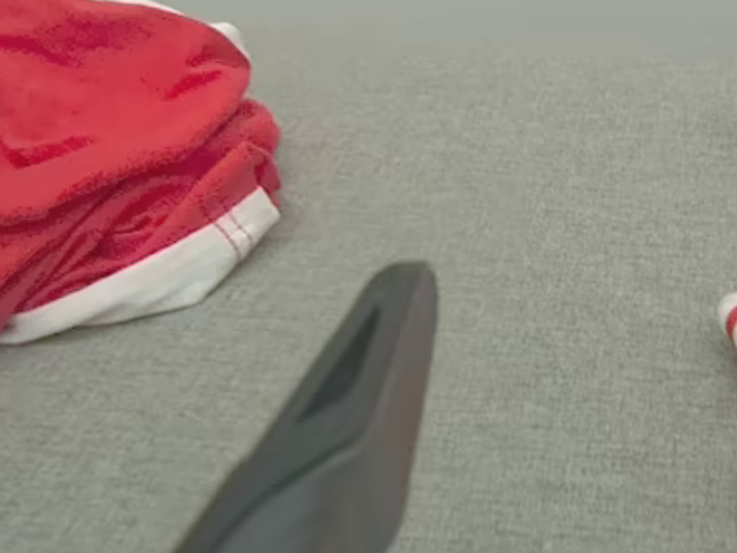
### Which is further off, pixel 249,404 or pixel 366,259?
pixel 366,259

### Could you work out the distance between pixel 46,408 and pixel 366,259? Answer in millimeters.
89

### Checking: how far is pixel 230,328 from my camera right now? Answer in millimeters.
274

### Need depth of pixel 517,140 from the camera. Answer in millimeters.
338

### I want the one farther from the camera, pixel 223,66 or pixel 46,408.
pixel 223,66

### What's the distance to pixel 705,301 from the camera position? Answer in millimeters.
245

